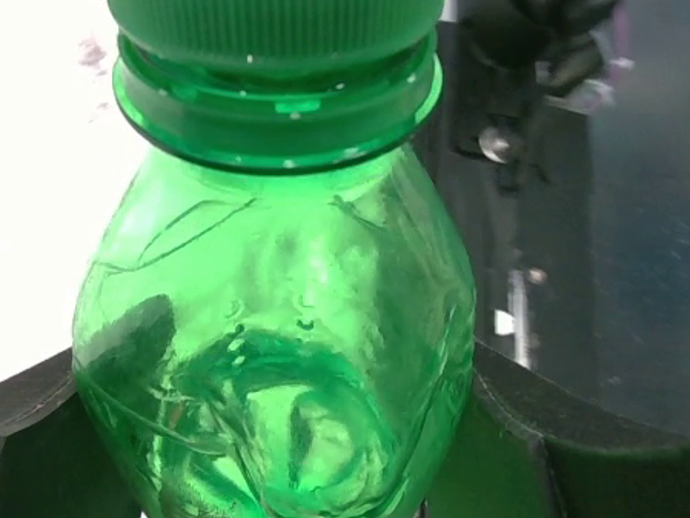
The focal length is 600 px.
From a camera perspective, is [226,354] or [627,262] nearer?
[226,354]

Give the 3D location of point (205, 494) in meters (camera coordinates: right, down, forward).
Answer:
(-0.019, 0.032, 0.083)

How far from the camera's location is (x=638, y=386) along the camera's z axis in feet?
1.417

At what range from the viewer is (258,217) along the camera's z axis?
0.238ft

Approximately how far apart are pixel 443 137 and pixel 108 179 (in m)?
0.233

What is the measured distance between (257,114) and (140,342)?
35 mm

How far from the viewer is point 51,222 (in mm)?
342

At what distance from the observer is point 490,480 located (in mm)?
80

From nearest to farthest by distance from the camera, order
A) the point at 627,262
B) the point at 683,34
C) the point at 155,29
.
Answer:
the point at 155,29 < the point at 627,262 < the point at 683,34

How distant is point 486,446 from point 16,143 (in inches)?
13.93

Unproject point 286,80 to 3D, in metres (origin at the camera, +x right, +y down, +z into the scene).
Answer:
(-0.006, -0.018, 0.061)

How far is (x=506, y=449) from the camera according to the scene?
7.4 centimetres

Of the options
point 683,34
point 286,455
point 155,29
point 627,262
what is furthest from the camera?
point 683,34

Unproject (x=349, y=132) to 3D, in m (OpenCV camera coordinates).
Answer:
(0.000, -0.014, 0.066)

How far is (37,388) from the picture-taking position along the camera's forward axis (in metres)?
0.087

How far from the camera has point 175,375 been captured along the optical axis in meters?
0.077

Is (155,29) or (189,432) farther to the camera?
(189,432)

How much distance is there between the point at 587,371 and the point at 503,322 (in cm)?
6.9

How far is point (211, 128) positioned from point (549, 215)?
41.3 centimetres

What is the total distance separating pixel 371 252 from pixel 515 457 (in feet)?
0.096

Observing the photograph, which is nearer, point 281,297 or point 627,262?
point 281,297

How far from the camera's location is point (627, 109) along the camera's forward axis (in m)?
0.492

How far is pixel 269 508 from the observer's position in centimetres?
7.9
